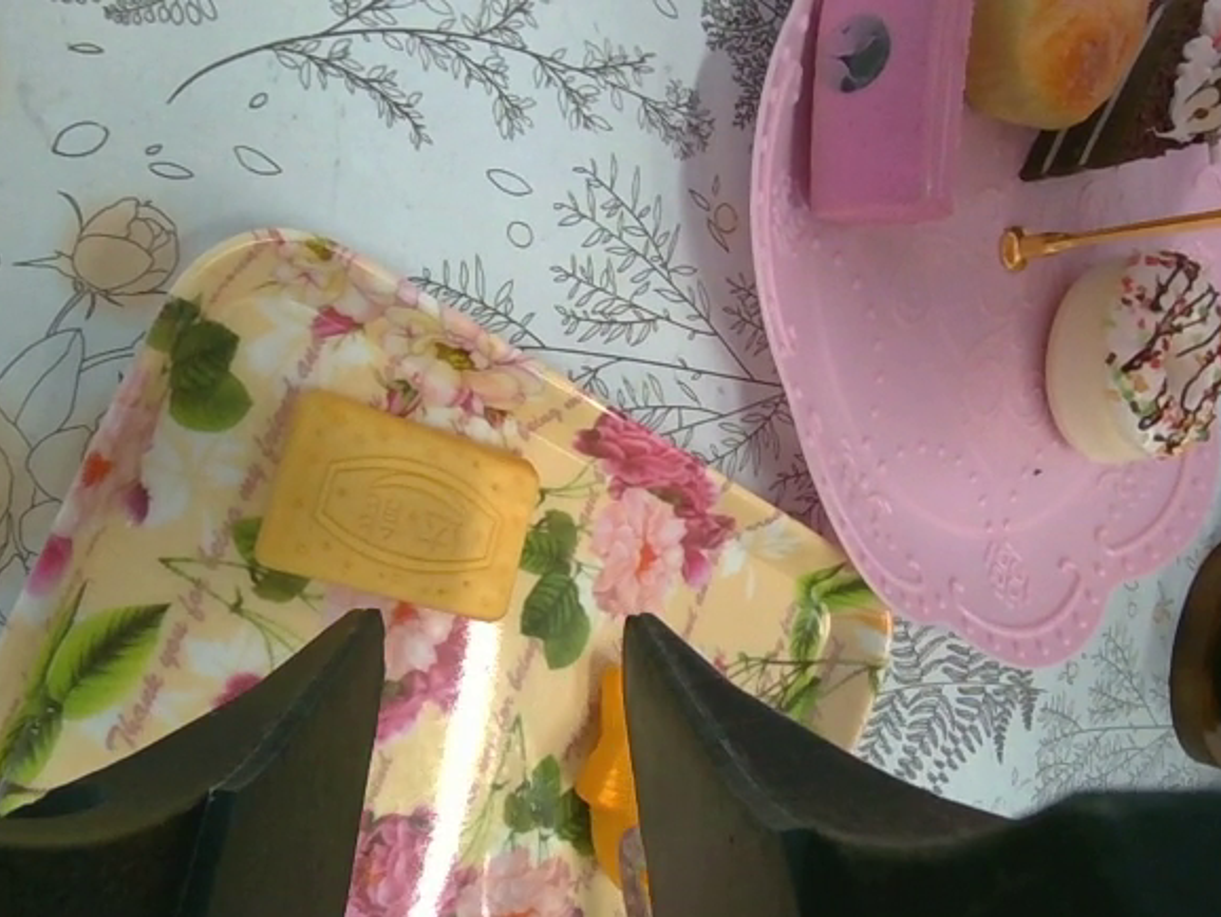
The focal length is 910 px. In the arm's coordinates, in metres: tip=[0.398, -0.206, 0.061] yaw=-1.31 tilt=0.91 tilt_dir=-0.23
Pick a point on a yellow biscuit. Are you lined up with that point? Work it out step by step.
Yellow biscuit: at (398, 516)
Going straight down, the gripper lands at: (402, 592)
Offset right in the image ≈ 0.000 m
Offset up in the image ≈ 0.016 m
Image right, in the arm's axes = (cos(yaw), sin(yaw)) = (cos(-1.31), sin(-1.31)) = (0.258, -0.966)
Image up, in the arm's axes = (-sin(yaw), cos(yaw)) = (0.966, 0.258)
Move = offset right × image right + offset up × image up = 0.000 × (0.258, -0.966) + 0.016 × (0.966, 0.258) = (0.015, 0.004) m
Target = tip + move = (0.398, -0.206) + (0.015, 0.004) = (0.413, -0.202) m
Distance to move = √(0.015² + 0.004²) = 0.016 m
Lined up (within 0.02 m)? 0.016 < 0.02, so yes
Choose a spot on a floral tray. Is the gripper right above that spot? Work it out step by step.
Floral tray: at (155, 624)
Going straight down, the gripper lands at: (402, 592)
Offset right in the image ≈ -0.045 m
Offset up in the image ≈ -0.003 m
Image right, in the arm's axes = (cos(yaw), sin(yaw)) = (cos(-1.31), sin(-1.31)) = (0.258, -0.966)
Image up, in the arm's axes = (-sin(yaw), cos(yaw)) = (0.966, 0.258)
Move = offset right × image right + offset up × image up = -0.045 × (0.258, -0.966) + (-0.003) × (0.966, 0.258) = (-0.015, 0.043) m
Target = tip + move = (0.398, -0.206) + (-0.015, 0.043) = (0.383, -0.163) m
Distance to move = √((-0.015)² + 0.043²) = 0.046 m
Lined up (within 0.02 m)? 0.046 ≥ 0.02, so no
